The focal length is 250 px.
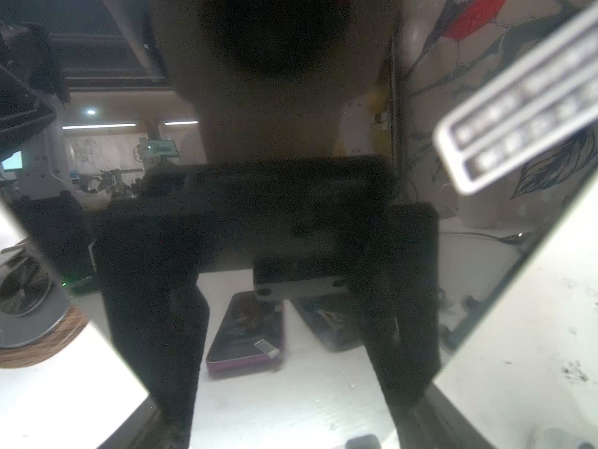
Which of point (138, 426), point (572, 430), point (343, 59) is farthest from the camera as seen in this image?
point (572, 430)

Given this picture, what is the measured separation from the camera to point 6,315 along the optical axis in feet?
0.57

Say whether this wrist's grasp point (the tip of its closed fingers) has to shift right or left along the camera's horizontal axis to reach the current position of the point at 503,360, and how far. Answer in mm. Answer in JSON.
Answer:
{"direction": "right", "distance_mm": 131}

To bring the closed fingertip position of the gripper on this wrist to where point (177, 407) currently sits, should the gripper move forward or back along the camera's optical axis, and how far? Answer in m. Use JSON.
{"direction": "back", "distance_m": 0.022}

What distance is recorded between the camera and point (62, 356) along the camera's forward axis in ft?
0.56

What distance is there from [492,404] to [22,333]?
30.7cm

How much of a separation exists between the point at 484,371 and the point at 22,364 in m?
0.30

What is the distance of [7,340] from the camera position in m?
0.17

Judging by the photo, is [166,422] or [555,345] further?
[555,345]

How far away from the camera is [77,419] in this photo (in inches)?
6.17

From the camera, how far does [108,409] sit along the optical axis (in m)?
0.16

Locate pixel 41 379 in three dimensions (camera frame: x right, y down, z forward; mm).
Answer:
(-173, 96, 166)

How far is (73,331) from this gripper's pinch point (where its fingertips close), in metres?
0.18

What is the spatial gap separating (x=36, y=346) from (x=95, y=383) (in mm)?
48

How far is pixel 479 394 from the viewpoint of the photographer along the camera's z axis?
0.16 m

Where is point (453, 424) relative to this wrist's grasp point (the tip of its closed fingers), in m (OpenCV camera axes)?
(0.039, -0.003, -0.032)

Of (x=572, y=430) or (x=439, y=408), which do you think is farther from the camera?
(x=572, y=430)

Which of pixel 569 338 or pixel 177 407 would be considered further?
pixel 569 338

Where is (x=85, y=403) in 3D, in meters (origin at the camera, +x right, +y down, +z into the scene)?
(-0.137, 0.107, 0.160)

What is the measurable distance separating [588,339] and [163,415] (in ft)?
0.81

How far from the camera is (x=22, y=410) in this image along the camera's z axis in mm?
159

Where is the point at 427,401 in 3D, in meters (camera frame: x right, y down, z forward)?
(0.035, 0.046, 0.070)

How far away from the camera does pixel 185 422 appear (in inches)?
3.01

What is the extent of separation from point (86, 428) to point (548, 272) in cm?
32.3

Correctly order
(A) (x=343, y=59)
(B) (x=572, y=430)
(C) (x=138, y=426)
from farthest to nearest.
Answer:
(B) (x=572, y=430)
(C) (x=138, y=426)
(A) (x=343, y=59)

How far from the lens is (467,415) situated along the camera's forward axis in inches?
5.98

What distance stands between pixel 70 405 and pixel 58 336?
43 millimetres
